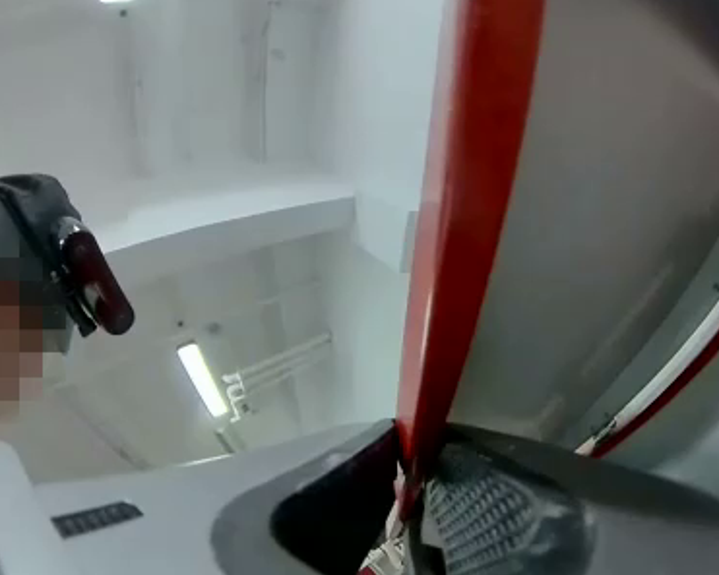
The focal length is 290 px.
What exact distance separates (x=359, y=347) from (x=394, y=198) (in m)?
1.79

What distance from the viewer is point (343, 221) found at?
198.4 centimetres

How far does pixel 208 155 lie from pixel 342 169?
3.685ft

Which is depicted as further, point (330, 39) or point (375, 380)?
point (375, 380)

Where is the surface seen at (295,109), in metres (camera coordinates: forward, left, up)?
(2.244, 0.579, 1.482)

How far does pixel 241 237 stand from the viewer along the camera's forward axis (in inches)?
63.89

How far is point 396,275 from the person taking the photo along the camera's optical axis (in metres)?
2.16

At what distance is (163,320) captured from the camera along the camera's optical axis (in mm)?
2709

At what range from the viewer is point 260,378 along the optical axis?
3.17 metres

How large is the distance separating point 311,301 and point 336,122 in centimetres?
203.5

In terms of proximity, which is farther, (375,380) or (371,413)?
(371,413)

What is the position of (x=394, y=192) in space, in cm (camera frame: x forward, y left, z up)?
(176.1, -20.7, 59.4)

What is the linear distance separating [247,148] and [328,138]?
722 millimetres

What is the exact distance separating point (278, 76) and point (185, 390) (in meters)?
3.47

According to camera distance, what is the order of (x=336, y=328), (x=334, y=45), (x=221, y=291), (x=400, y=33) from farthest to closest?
(x=336, y=328) > (x=221, y=291) > (x=334, y=45) > (x=400, y=33)

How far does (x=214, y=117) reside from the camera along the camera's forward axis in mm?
2057

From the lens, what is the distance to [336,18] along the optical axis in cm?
172.7

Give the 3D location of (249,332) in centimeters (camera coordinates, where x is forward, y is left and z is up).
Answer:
(338.2, 129.1, -51.6)

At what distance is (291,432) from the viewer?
15.664 feet

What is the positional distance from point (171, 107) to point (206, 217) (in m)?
1.16

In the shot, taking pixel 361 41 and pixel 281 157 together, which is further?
pixel 281 157

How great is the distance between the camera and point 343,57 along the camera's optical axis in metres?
1.80

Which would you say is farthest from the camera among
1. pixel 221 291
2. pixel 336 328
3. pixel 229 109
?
pixel 336 328
